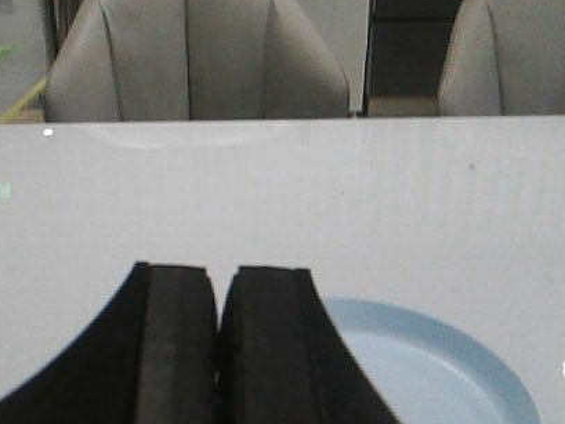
The point at (339, 73) has a depth from the camera of 107.5 centimetres.
Taking depth into account, the point at (80, 80) and the point at (339, 73) are 40.6 centimetres apart.
Between the point at (362, 287) and the point at (460, 184), the distance is 24.1 centimetres.
Of the point at (460, 184) and the point at (80, 80), the lower depth value goes to the point at (460, 184).
